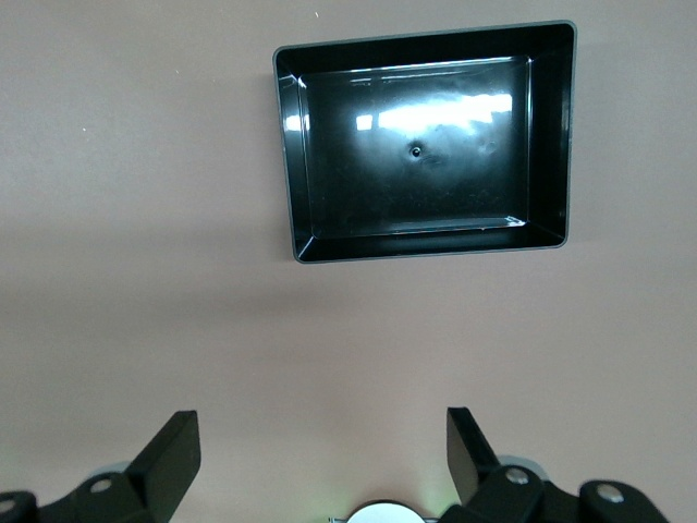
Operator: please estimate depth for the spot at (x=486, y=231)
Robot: 0.577 m.
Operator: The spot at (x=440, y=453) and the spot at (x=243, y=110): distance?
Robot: 0.597 m.
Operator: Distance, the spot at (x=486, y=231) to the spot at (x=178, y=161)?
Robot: 0.437 m.
